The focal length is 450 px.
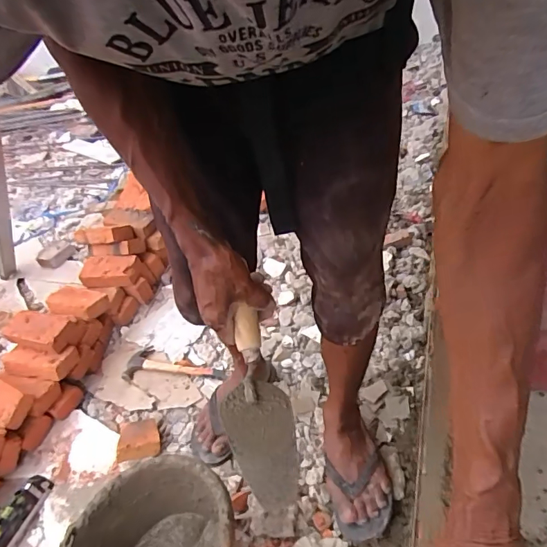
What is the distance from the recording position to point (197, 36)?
0.269m

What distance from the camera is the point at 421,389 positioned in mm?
975

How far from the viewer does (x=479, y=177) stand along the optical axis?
0.981 ft

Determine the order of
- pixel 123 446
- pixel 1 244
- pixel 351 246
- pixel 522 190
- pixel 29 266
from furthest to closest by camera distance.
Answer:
1. pixel 29 266
2. pixel 1 244
3. pixel 123 446
4. pixel 351 246
5. pixel 522 190

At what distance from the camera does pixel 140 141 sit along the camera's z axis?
44.0 centimetres

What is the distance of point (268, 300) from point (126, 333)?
0.775 meters

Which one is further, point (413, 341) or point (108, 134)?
point (413, 341)

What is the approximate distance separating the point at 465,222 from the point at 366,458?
620 millimetres

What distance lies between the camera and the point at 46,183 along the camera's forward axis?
2.057 m

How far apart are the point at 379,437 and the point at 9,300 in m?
1.170

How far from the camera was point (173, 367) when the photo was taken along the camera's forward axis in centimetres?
109.8

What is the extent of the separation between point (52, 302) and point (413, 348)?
90.6 centimetres

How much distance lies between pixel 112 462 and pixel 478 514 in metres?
0.817

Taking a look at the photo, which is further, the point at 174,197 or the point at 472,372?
the point at 174,197

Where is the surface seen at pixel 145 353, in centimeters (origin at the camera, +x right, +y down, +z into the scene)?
(-32.2, 20.0, 112.1)

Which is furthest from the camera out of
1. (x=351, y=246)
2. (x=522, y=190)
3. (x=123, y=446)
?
(x=123, y=446)

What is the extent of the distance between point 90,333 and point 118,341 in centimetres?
10.2

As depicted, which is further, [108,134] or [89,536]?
[89,536]

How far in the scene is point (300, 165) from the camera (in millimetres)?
536

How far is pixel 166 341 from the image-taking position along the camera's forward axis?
1.155 m

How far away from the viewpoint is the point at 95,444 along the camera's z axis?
0.968 meters

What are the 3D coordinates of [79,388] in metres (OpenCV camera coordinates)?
(-0.459, 0.271, 1.057)

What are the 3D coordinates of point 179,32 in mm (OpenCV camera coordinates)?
(-57, -147, 273)
